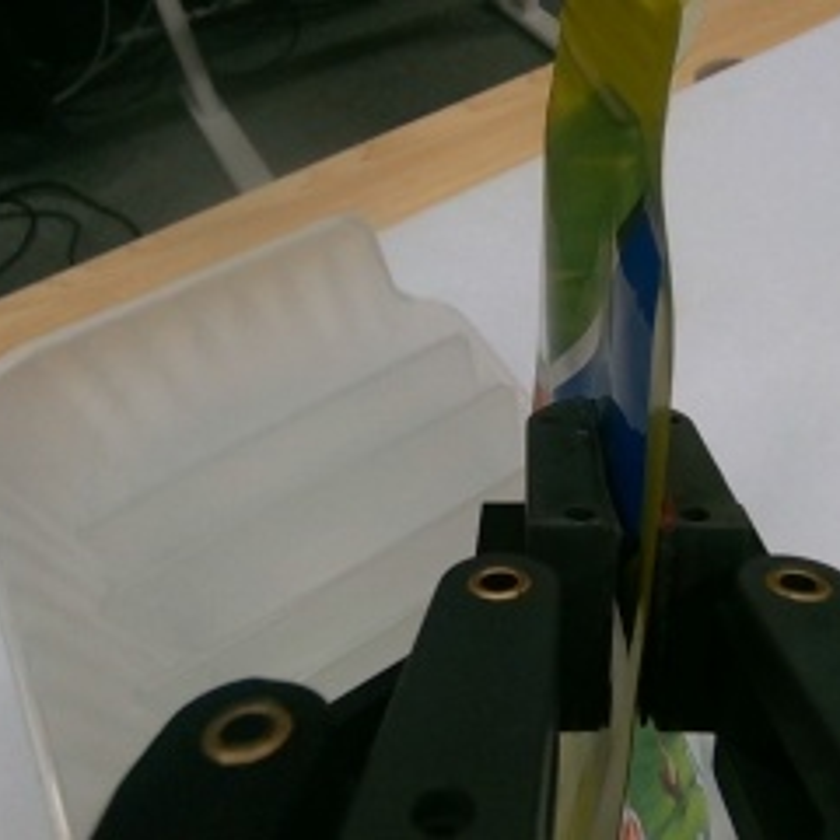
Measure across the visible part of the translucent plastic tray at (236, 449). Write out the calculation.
True span ≈ 14.8 cm
Edge pixels: (0, 621), (486, 350)
Apparent span = sqrt((486 - 0)^2 + (621 - 350)^2) = 556 px
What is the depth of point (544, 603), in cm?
6.9
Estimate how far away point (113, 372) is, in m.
0.22
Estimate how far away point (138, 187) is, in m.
1.45
